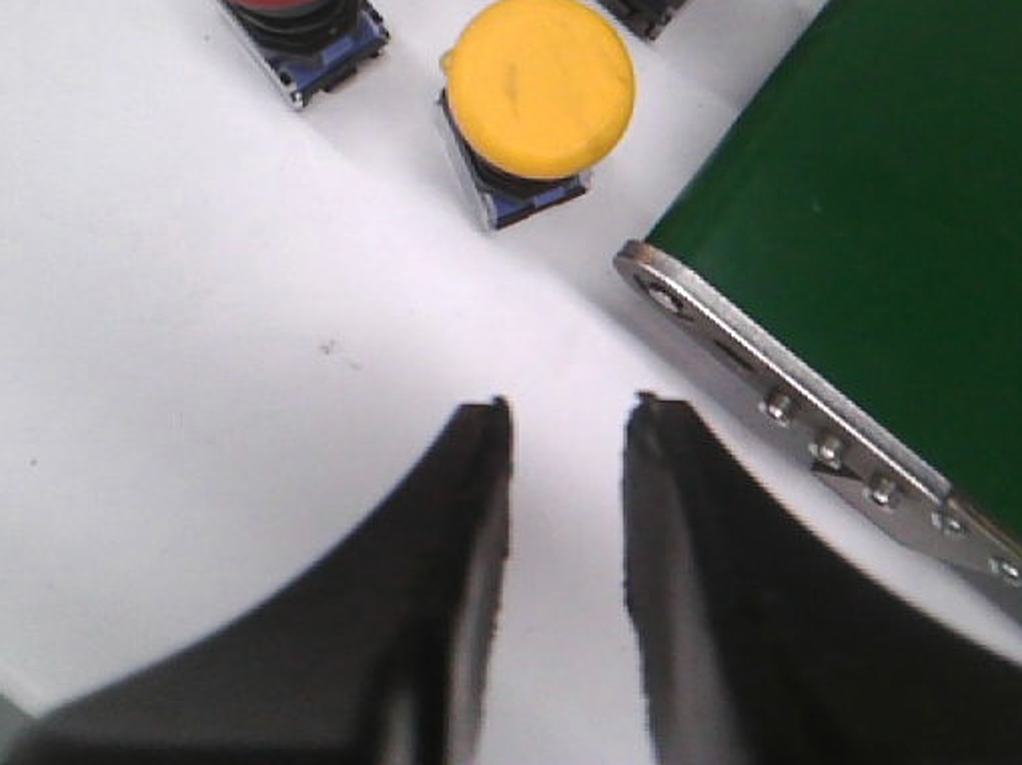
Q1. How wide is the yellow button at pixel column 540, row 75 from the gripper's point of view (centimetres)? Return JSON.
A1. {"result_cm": 3.8}

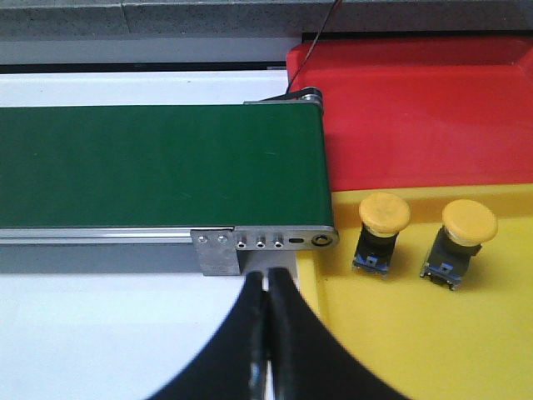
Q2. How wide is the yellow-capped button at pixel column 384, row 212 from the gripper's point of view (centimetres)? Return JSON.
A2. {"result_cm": 3.7}

